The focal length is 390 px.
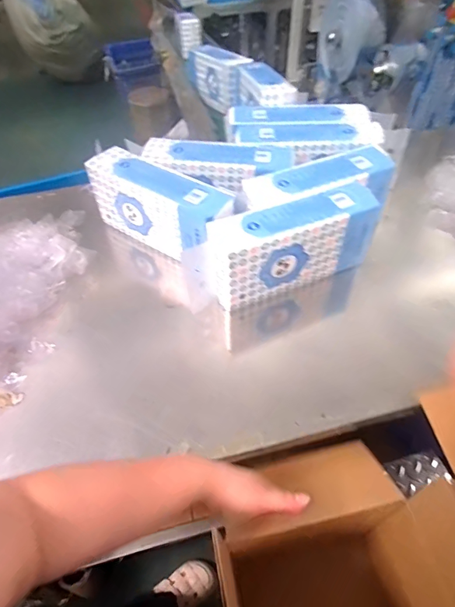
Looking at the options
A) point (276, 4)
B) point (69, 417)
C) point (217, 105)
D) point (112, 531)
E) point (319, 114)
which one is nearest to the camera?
point (112, 531)

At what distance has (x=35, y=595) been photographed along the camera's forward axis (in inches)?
39.39

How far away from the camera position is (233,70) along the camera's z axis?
3.775 feet

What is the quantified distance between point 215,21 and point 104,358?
94.97 inches

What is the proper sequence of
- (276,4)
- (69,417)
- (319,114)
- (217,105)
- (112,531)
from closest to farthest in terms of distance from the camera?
(112,531)
(69,417)
(319,114)
(217,105)
(276,4)

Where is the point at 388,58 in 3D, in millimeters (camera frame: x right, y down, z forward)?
(715, -1091, 1751)

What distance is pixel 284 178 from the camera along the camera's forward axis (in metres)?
0.778

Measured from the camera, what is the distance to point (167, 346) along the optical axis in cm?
74.9

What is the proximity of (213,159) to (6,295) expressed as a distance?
49.7 cm

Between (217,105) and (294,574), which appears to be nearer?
(294,574)

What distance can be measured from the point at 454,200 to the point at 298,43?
6.683ft

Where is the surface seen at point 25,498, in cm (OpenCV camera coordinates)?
(-17.2, 16.6, 33.6)

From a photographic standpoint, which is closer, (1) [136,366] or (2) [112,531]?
(2) [112,531]

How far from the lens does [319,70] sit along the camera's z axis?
2325 mm

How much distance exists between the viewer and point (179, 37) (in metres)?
1.713

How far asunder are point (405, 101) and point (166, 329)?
66.37 inches

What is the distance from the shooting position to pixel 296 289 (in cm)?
80.8

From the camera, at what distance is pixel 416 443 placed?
2.861 ft

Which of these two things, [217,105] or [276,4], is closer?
[217,105]

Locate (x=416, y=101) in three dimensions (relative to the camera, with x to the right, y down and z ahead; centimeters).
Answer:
(79.7, -85.1, 166.1)

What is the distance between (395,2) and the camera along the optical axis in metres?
1.845

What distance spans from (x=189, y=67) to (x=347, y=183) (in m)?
0.953

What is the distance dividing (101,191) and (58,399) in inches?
17.32
